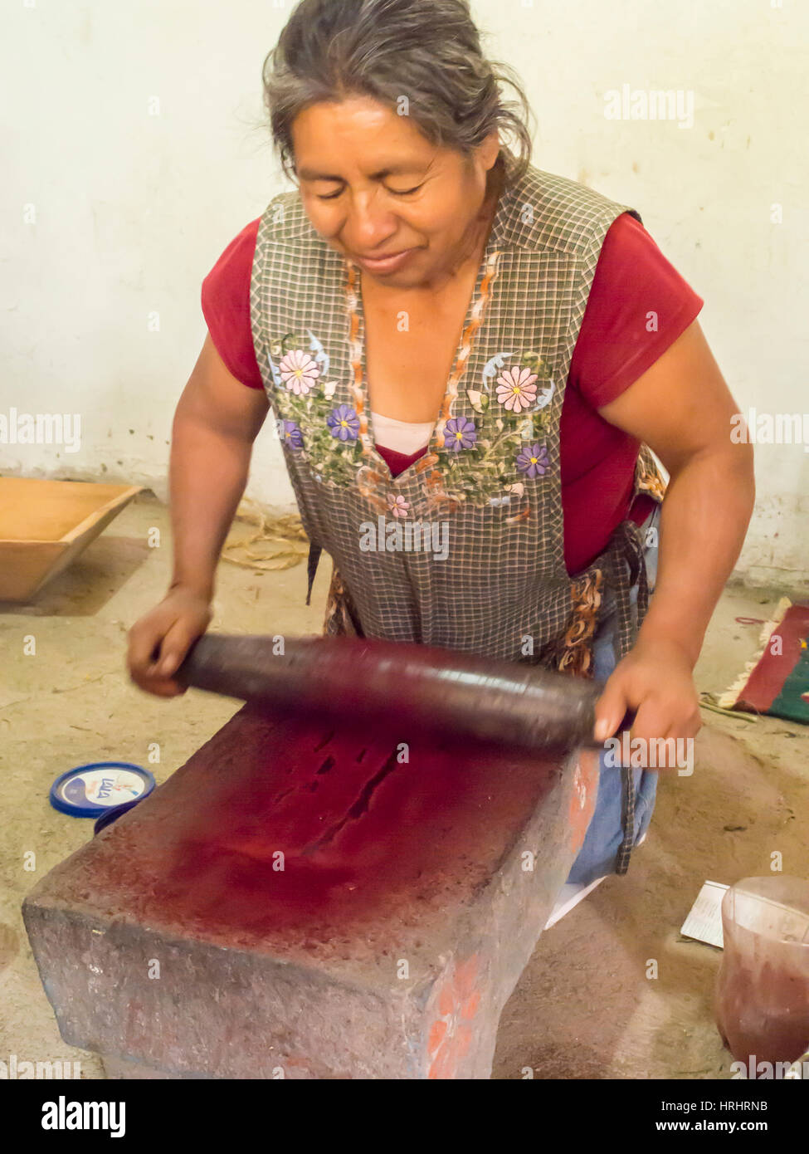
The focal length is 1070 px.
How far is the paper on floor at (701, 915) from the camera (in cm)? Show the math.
Edge pixels: (719, 882), (700, 944)
True span: about 13.6 cm
Span in pixels = sqrt((719 - 700)^2 + (944 - 882)^2) = 65 px
Depth = focal length * true span / span in pixels = 1070 * 13.6 / 65 = 223.9 cm
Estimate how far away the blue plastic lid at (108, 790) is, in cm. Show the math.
Edge pixels: (52, 806), (148, 771)
True span: about 24.9 cm
Span in pixels = sqrt((148 - 52)^2 + (806 - 771)^2) = 102 px
Depth = focal length * true span / span in pixels = 1070 * 24.9 / 102 = 261.2 cm
